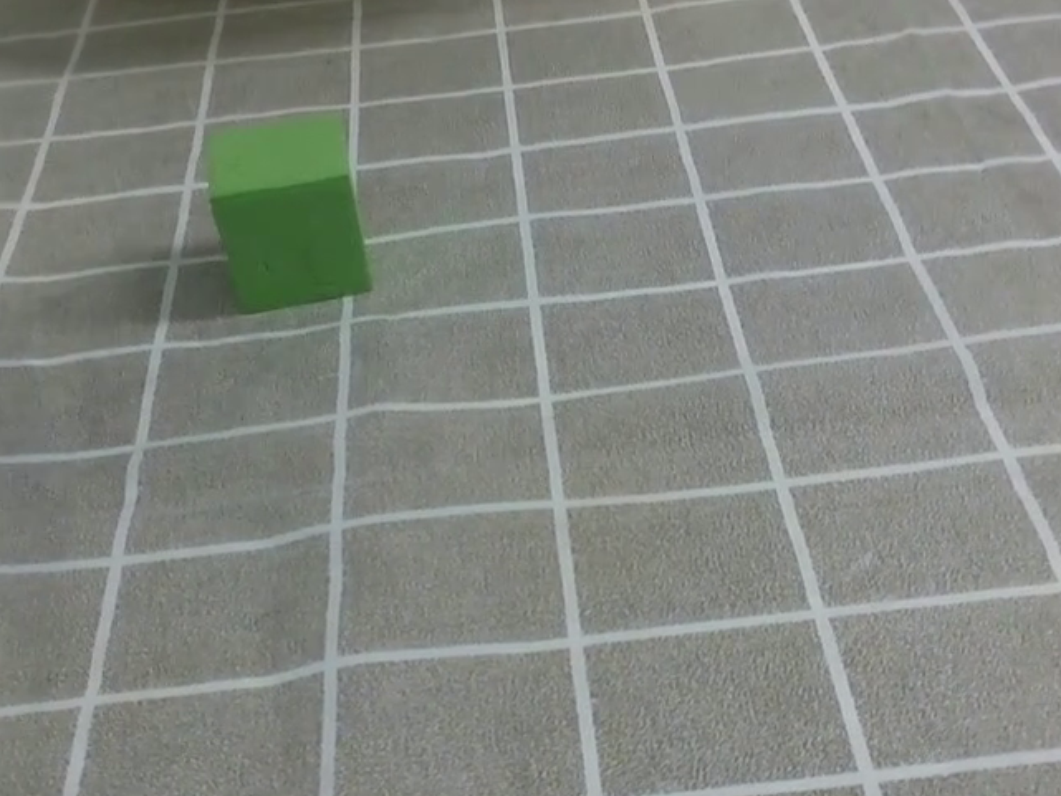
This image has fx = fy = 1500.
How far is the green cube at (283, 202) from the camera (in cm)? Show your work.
Actual size ~ 4.9 cm
Edge pixels: (270, 121), (301, 304)
Apparent size = sqrt((301 - 270)**2 + (304 - 121)**2) = 186 px
Depth = focal length * actual size / apparent size = 1500 * 4.9 / 186 = 39.5 cm
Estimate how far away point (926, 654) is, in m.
0.29
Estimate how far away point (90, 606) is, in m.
0.32
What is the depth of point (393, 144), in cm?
46.2
